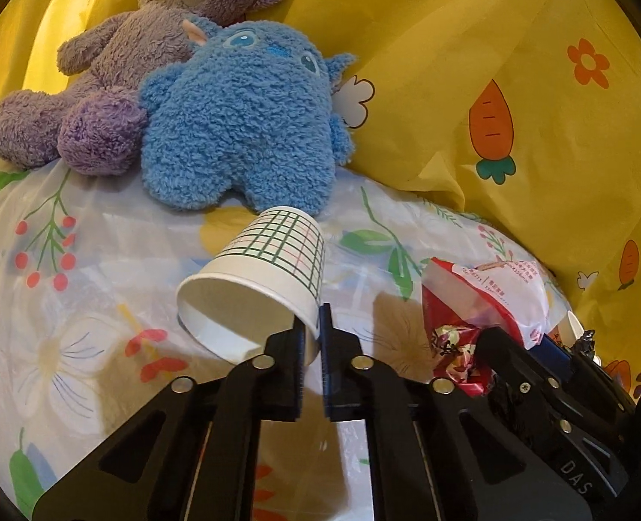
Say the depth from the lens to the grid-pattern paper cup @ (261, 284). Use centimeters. Roughly 9.2cm.
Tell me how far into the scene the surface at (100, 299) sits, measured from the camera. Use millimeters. That's 109mm.
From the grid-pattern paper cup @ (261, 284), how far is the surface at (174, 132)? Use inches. About 5.2in.
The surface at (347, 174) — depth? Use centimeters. That's 27.9cm.
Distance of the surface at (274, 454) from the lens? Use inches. Estimated at 4.1in.
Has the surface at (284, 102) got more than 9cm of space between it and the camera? yes
